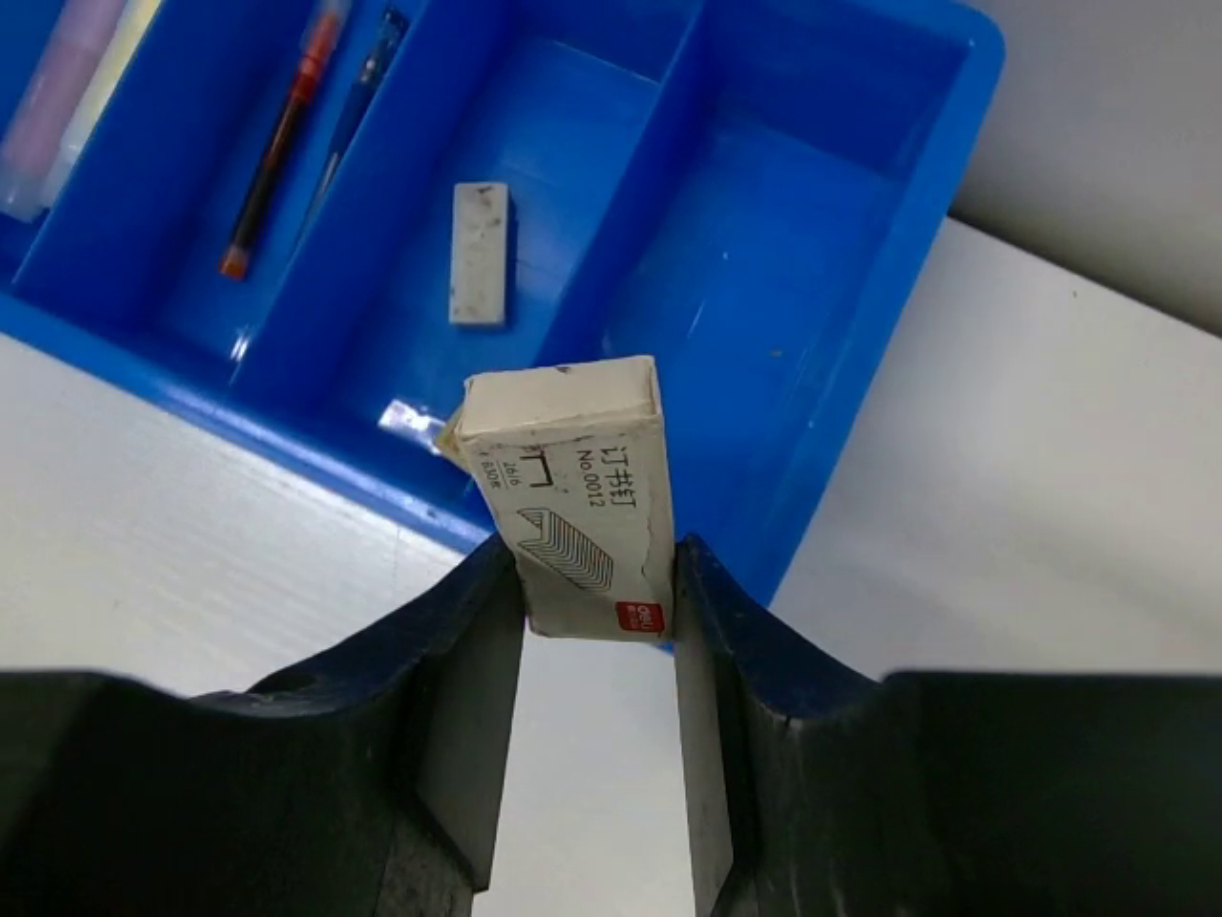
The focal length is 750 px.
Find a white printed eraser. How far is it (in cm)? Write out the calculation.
Location: (482, 201)
Opposite edges: (476, 325), (482, 182)
Size in the image = √((482 − 476)² + (325 − 182)²) = 143 px
True size ≈ 5.4 cm
Distance from the camera = focal length × true size / size in the image = 750 × 5.4 / 143 = 28.3 cm
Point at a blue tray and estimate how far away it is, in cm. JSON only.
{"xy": [732, 172], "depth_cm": 29.0}
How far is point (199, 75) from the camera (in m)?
0.268
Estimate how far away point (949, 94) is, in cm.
21.1
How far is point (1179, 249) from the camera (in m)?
0.266
